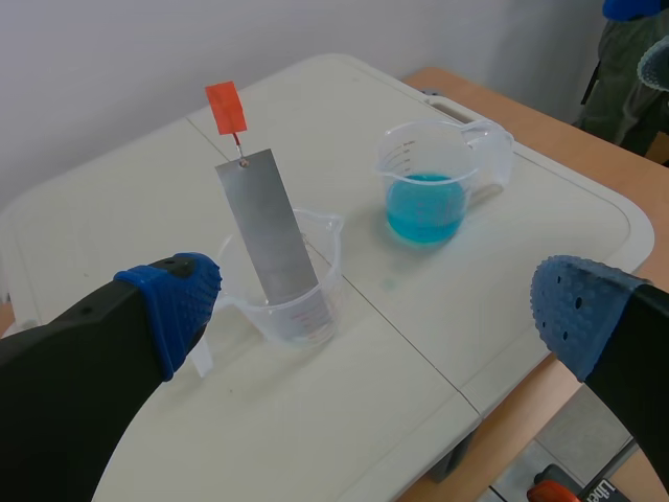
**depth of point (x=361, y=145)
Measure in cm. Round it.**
51 cm

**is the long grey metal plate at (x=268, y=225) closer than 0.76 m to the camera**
yep

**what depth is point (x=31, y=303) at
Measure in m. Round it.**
0.40 m

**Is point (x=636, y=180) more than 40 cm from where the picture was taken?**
yep

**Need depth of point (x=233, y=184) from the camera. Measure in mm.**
308 mm

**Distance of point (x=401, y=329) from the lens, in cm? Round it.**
35 cm

